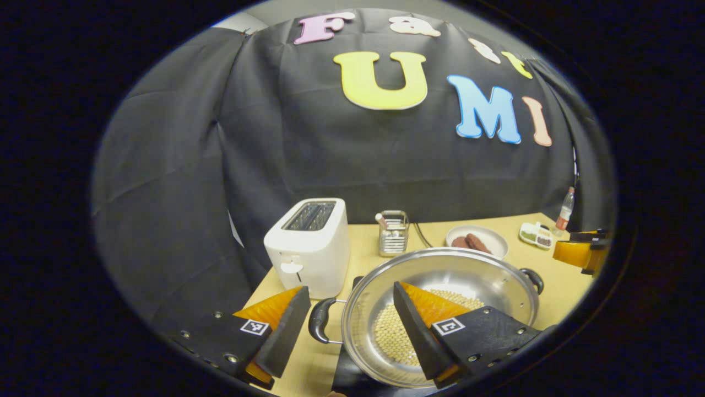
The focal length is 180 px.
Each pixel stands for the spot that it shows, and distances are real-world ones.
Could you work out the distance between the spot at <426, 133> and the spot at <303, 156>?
About 43.9 centimeters.
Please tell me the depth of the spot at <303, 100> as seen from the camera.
About 50.6 centimeters.
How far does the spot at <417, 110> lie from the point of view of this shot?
About 50.3 centimeters.
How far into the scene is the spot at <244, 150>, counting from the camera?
About 54.4 centimeters.
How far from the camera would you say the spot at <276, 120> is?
About 52.9 centimeters.
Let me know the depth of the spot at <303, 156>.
About 58.1 centimeters.
